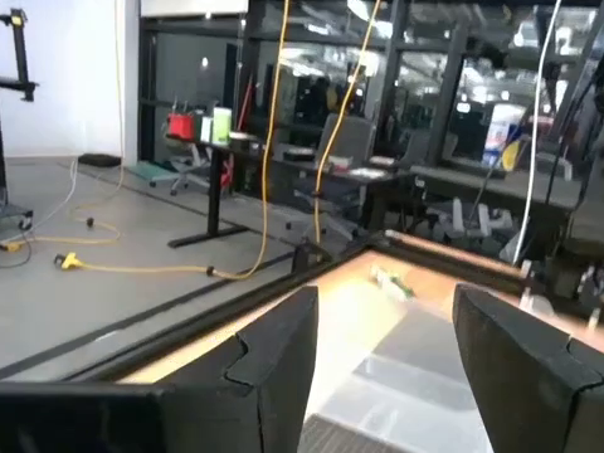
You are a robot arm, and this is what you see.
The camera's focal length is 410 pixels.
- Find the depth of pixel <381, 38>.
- 333 centimeters
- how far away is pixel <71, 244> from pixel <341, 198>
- 191 centimeters
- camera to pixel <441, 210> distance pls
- 286 centimeters
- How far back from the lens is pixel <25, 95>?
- 258 centimeters
